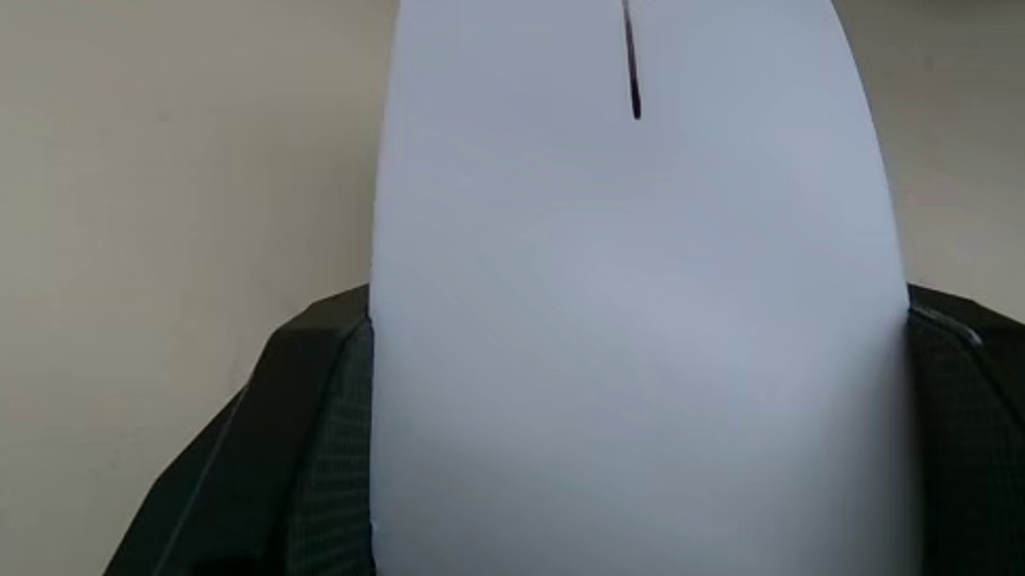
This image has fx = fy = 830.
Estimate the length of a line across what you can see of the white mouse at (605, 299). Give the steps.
Real span ≈ 5.4 cm
Edge pixels: (370, 302), (906, 296)
Span in pixels = √((906 − 370)² + (302 − 296)²) = 536 px
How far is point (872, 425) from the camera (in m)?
0.079
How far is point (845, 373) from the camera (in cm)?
8.0
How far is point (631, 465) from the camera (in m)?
0.075
